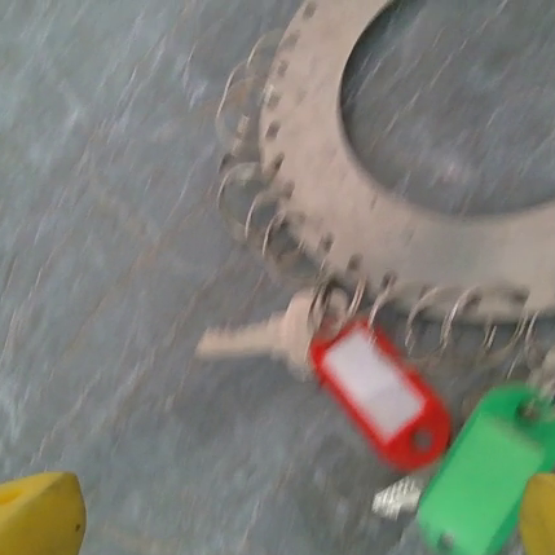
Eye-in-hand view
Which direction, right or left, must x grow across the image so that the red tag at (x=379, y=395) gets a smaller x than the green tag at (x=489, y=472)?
right
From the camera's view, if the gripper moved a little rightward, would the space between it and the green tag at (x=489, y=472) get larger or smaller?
smaller
